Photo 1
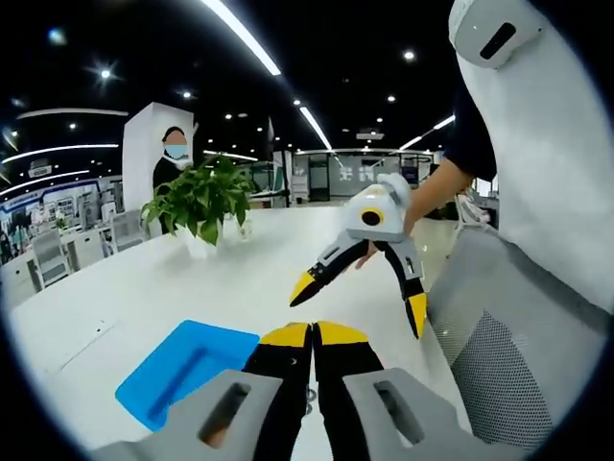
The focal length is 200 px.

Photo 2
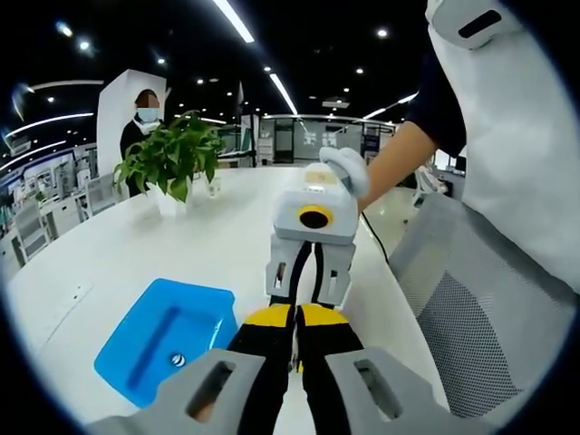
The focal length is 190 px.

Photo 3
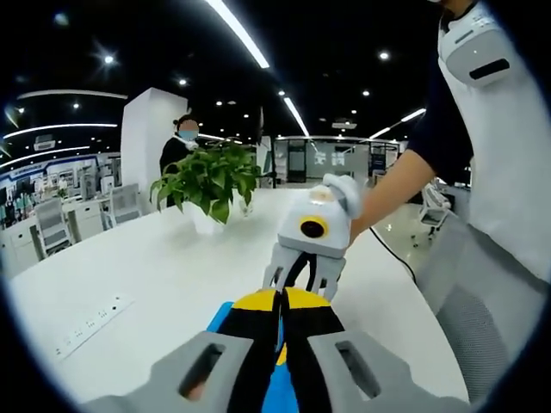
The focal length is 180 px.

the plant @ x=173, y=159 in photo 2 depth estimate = 41 cm.
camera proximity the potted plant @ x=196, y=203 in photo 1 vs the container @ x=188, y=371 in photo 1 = The container.
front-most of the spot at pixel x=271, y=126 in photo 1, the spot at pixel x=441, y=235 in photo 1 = The spot at pixel x=271, y=126 in photo 1.
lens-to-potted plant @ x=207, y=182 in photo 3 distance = 53 cm.
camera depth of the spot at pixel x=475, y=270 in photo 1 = 24 cm.
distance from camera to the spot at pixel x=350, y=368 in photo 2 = 5 cm.
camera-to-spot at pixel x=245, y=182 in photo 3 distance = 59 cm.
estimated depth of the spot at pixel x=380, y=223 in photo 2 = 256 cm.
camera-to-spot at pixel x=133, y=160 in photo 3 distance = 235 cm.
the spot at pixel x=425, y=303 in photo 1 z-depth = 18 cm.
